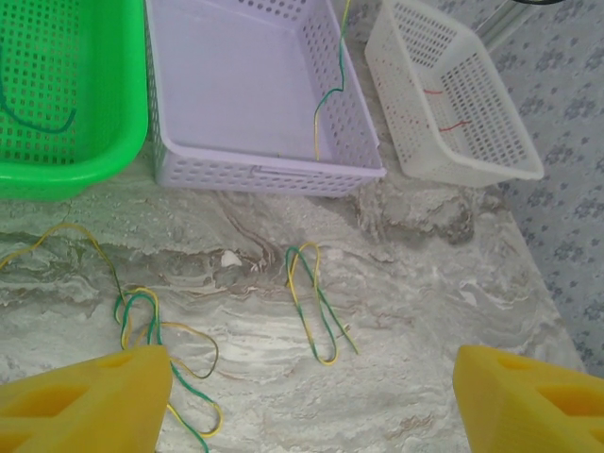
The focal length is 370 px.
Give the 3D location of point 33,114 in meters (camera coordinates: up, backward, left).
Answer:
(0.103, -0.335, 0.250)

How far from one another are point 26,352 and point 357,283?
322mm

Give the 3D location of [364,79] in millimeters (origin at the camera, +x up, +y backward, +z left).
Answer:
(260, -651, -102)

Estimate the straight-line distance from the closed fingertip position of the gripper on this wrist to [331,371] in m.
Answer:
0.312

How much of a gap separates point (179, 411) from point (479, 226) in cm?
54.5

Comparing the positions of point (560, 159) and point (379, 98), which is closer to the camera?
point (379, 98)

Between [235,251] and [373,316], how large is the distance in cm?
18.1

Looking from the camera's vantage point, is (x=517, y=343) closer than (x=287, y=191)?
No

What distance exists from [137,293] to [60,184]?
0.118 m

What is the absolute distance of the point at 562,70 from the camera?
69.0 centimetres

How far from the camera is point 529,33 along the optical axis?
73.5 centimetres

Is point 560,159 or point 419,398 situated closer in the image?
point 419,398

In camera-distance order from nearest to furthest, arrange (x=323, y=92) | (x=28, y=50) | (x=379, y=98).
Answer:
1. (x=28, y=50)
2. (x=323, y=92)
3. (x=379, y=98)

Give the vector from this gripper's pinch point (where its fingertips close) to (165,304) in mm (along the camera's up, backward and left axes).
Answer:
(-34, -237, 127)

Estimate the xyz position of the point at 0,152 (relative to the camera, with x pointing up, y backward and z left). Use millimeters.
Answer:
(63, -308, 258)

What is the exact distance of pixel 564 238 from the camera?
697 millimetres

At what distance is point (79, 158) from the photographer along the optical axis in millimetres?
340

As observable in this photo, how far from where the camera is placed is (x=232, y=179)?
0.383 meters

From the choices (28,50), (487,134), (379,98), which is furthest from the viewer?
(487,134)

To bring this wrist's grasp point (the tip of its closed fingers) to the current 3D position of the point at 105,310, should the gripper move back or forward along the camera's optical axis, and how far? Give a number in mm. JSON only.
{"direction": "forward", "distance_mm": 211}

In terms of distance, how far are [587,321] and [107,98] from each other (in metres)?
0.822

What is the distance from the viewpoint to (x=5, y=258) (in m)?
0.285

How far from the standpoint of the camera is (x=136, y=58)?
11.95 inches

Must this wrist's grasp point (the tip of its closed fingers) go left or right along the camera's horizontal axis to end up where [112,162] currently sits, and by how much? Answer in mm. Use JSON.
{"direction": "left", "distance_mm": 138}

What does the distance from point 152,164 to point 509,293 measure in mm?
560

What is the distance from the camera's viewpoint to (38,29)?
0.374 meters

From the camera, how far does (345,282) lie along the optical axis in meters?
0.440
